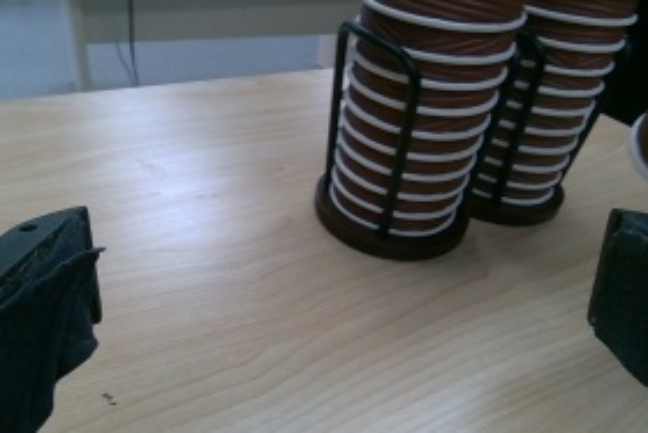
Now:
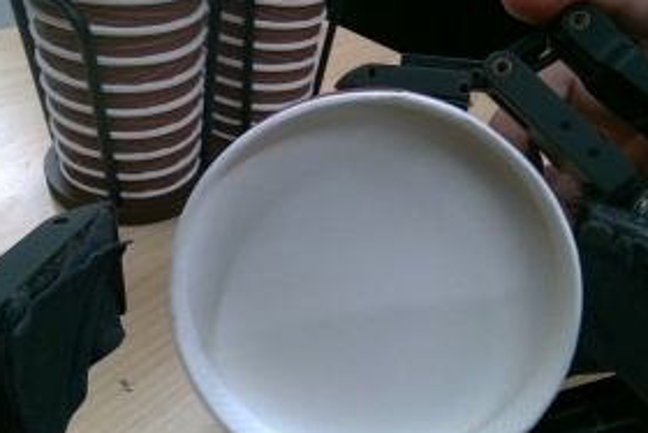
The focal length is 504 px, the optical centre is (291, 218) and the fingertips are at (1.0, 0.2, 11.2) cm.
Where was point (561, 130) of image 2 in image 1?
out of view
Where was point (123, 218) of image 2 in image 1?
[383, 252]
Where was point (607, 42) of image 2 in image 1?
out of view
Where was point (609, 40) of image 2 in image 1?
out of view
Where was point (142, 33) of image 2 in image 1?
[456, 89]
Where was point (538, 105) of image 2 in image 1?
out of view
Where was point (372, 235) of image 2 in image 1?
out of view
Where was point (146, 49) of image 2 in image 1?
[454, 103]
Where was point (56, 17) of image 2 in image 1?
[388, 69]
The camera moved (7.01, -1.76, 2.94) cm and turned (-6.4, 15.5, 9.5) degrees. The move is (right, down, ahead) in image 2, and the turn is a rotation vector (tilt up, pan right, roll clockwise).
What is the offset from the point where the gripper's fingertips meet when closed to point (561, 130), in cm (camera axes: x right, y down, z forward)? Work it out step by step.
In image 1: out of view, so can't triangulate
Depth by eye ≈ 13.7 cm
Right of the camera = (x − centre x) × depth / focal length = (561 − 291) × 13.7 / 504 = 7.3 cm
Down from the camera = (y − centre y) × depth / focal length = (130 − 218) × 13.7 / 504 = -2.4 cm
From the fingertips = (right, down, depth) − fingertips = (7.3, -2.4, 13.7) − (1.0, 0.2, 11.2) = (6.3, -2.6, 2.5) cm
Would closing now pinch that exact spot? no
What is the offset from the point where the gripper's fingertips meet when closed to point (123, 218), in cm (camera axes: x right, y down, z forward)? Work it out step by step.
In image 1: (383, 252)
Lens distortion: small
Corrected for the turn = (383, 252) rotated by (6.4, -15.5, -9.5) degrees = (246, 191)
Shift in x = 246 − 123 = 123 px
Pixels from centre = 246 − 291 = -45 px
Depth = (focal length × move right − pixels from centre × move ahead) / shift = (504 × 7.01 − (-45) × 2.94) / 123 = (3533.04 − (-132.3)) / 123 = 3665.34 / 123 = 29.8 cm
Right of the camera = (x − centre x) × depth / focal length = (123 − 291) × 29.8 / 504 = -9.9 cm
Down from the camera = (y − centre y) × depth / focal length = (218 − 218) × 29.8 / 504 = 0.0 cm
From the fingertips = (right, down, depth) − fingertips = (-9.9, 0.0, 29.8) − (1.0, 0.2, 11.2) = (-10.9, -0.2, 18.6) cm
Would closing now pinch that exact spot? no
